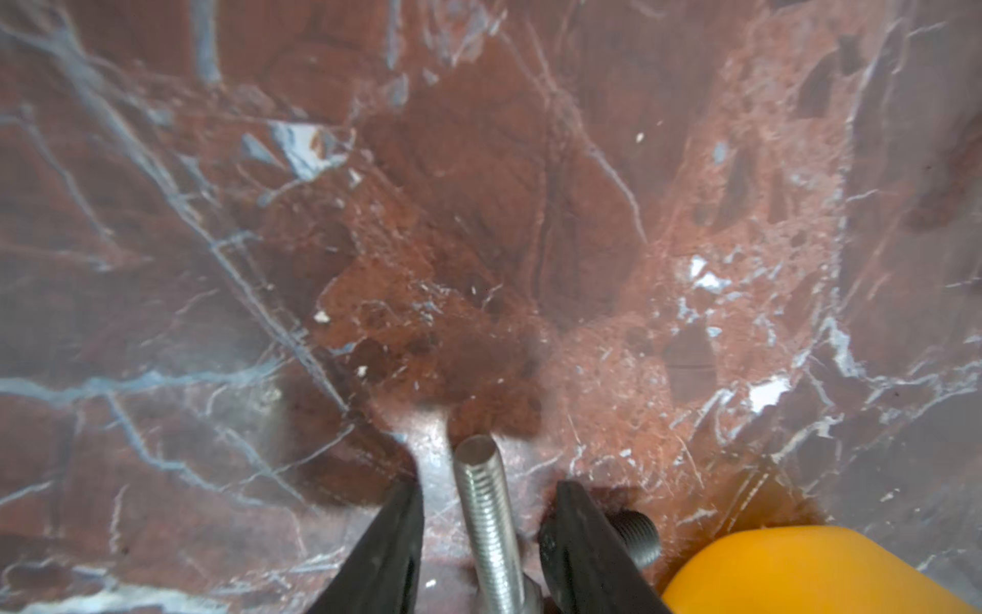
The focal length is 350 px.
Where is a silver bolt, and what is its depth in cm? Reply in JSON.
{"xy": [478, 469], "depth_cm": 8.9}
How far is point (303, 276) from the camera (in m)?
0.07
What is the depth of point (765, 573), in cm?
13.4
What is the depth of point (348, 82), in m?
0.07
